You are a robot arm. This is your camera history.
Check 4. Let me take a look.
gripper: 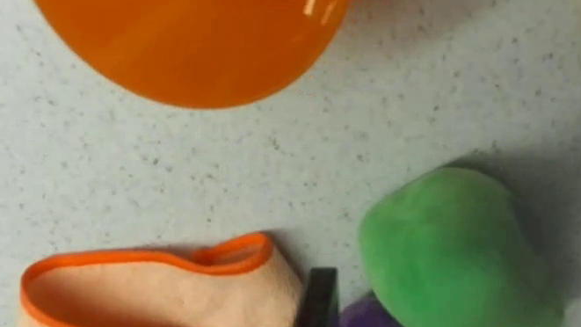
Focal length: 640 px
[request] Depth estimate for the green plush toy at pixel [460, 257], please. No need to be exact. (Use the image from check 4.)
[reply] 21 centimetres
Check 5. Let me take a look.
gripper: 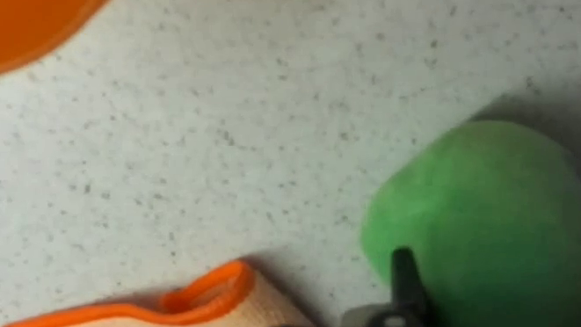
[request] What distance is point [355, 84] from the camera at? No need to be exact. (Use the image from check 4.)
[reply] 24 centimetres
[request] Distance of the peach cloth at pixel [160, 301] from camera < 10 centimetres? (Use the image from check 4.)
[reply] No
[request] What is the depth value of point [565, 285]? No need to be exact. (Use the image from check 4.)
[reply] 26 centimetres
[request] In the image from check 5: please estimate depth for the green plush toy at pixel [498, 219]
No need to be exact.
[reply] 14 centimetres
